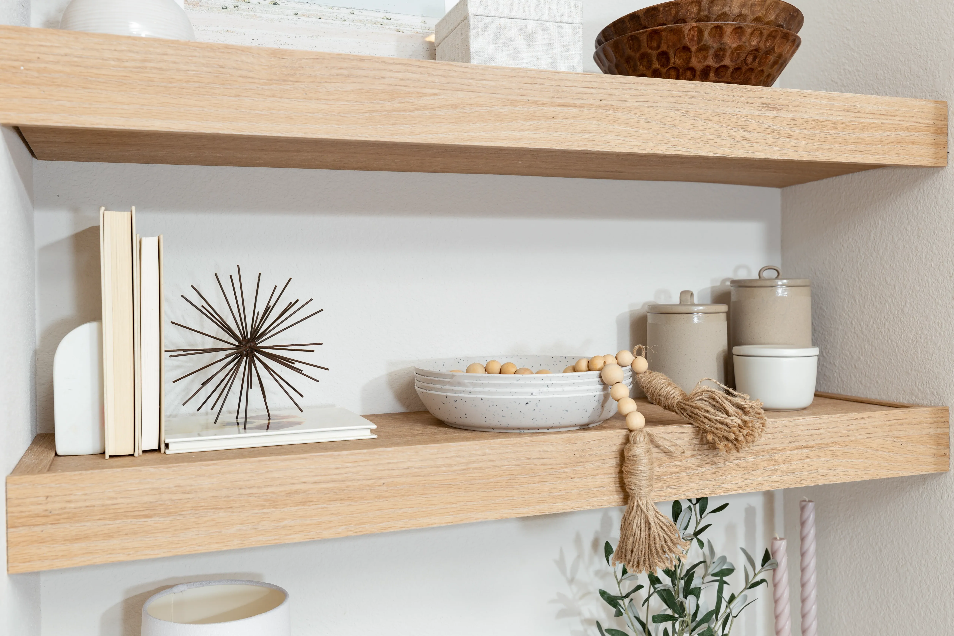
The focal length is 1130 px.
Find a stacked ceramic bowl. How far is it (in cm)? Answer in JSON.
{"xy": [515, 394], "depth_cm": 115.8}
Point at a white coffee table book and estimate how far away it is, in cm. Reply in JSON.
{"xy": [264, 430], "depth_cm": 113.9}
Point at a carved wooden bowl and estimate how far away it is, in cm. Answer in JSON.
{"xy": [702, 52], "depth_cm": 122.5}
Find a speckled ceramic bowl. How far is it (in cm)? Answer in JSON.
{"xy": [521, 361], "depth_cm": 136.0}
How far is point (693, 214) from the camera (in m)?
1.50
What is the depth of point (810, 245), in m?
1.49
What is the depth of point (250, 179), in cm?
130.2
